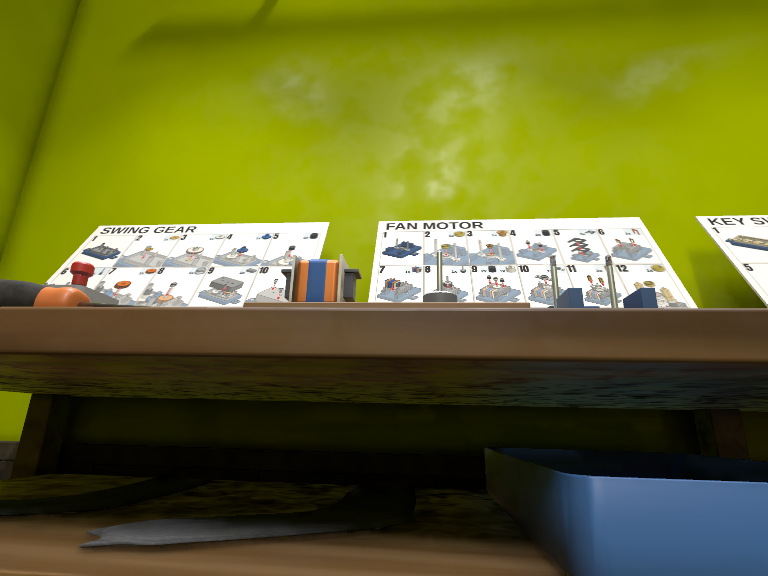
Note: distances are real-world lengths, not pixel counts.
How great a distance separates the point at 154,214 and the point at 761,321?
35.73 inches

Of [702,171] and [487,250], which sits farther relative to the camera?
[702,171]

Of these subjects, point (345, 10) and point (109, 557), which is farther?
point (345, 10)

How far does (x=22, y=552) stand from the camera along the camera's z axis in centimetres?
28.7

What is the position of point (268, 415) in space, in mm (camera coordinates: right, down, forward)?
(-188, 208, 716)

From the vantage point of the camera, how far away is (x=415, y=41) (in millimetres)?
923

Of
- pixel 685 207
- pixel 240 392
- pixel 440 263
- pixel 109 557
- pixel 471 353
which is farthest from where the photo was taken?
pixel 685 207

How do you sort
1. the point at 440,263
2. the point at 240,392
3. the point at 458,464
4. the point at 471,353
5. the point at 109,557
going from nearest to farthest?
1. the point at 471,353
2. the point at 109,557
3. the point at 440,263
4. the point at 240,392
5. the point at 458,464

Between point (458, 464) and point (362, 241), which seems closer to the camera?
point (458, 464)

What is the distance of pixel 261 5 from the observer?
99.3 centimetres

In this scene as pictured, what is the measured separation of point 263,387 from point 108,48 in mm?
977

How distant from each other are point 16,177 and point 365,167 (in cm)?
70.5

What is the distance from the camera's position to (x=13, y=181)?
34.52 inches

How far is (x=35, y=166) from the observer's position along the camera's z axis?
912 mm

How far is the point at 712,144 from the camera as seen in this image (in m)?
0.792

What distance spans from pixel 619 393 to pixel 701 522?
0.180 m

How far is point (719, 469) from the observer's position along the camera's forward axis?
0.525 m

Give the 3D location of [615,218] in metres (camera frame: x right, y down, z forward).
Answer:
(0.372, -0.112, 0.706)

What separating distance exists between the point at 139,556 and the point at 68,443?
0.566 m

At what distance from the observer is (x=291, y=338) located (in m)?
0.249

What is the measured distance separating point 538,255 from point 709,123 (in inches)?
18.60

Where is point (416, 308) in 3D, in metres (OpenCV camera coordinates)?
(0.018, 0.012, 0.249)

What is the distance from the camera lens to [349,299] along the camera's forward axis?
11.78 inches
